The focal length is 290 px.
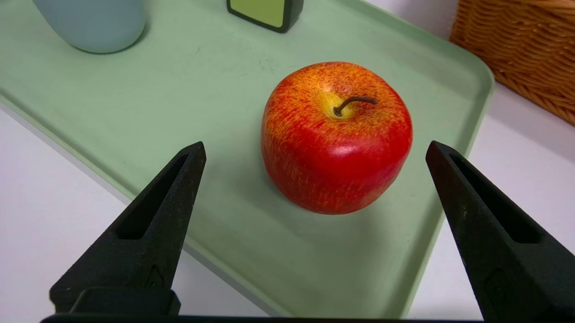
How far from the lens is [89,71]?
215mm

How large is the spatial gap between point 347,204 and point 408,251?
0.062m

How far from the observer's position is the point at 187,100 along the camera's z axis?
0.694 ft

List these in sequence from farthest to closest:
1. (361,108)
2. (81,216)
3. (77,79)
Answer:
(77,79) > (81,216) > (361,108)

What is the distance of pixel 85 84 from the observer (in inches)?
8.20

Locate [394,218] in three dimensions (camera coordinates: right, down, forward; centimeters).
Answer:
(6.6, 3.5, 18.4)

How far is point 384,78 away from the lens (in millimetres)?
246

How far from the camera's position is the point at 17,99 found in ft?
0.644

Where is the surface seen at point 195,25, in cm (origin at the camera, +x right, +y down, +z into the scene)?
(-8.2, -12.1, 25.2)

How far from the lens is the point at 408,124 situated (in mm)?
137

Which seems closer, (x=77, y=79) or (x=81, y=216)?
(x=81, y=216)

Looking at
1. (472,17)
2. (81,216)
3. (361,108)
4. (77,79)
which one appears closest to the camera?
(361,108)

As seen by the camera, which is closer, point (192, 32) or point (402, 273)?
point (402, 273)

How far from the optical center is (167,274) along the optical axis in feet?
0.266

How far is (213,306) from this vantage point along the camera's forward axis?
0.150 metres

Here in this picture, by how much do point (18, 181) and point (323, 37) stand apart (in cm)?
24.7

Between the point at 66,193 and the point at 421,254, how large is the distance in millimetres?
212

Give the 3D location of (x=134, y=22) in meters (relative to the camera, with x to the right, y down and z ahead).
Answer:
(-0.119, -0.108, 0.221)

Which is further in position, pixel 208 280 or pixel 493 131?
pixel 493 131

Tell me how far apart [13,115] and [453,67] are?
1.126 ft

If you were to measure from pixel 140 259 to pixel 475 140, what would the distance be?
225 mm

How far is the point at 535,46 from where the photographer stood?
0.219 metres

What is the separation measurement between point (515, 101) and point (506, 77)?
0.023 m
